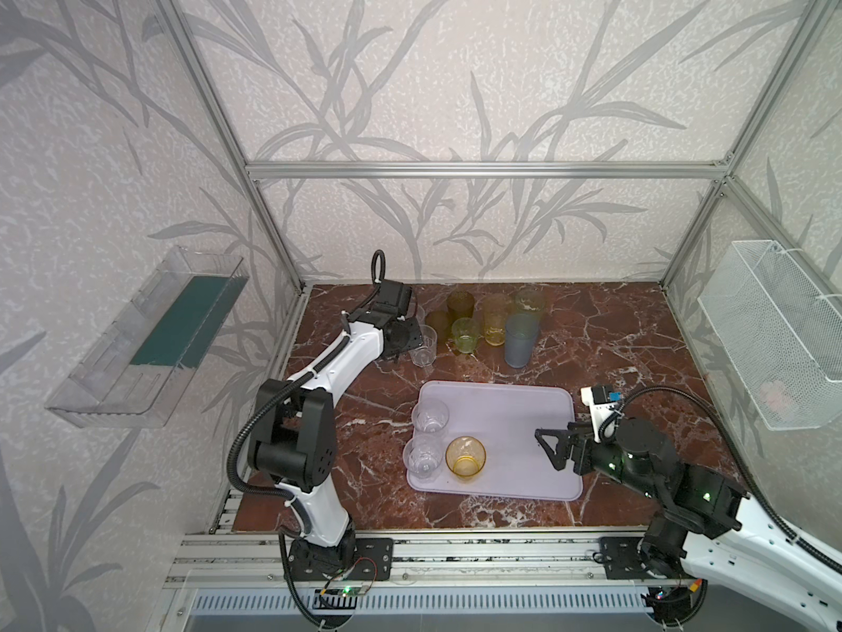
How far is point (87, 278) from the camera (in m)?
0.59
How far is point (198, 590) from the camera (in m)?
0.73
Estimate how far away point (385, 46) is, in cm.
78.5
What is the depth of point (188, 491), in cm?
80.0
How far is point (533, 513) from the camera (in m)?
0.81
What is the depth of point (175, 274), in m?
0.77
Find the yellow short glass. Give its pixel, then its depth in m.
(466, 455), 0.869 m
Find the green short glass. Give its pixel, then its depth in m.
(466, 330), 1.072 m
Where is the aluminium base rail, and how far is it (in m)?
(200, 559), 0.766 m
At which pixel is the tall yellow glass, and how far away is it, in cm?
(493, 308), 104.8 cm
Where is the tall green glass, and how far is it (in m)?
(530, 295), 1.270 m
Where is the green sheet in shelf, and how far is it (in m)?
(188, 329), 0.646 m
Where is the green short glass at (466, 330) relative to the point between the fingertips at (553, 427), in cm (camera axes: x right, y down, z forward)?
-16.4, -17.2, 34.0
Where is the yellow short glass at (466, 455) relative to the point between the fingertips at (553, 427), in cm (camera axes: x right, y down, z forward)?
-16.4, 10.2, 13.7
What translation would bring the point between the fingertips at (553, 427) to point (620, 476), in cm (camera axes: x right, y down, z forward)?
7.6, 3.9, -12.7
